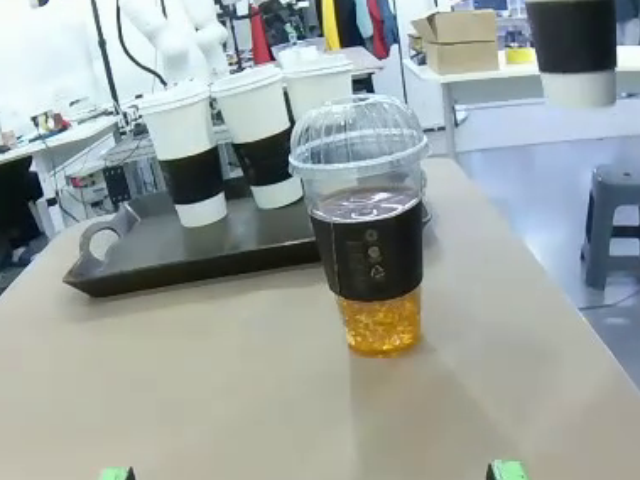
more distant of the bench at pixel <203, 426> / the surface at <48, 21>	The surface at <48, 21>.
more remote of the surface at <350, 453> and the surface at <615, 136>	The surface at <615, 136>.
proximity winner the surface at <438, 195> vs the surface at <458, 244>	The surface at <458, 244>.
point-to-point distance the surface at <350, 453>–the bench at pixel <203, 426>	105 millimeters.
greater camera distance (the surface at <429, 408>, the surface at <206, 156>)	The surface at <206, 156>.
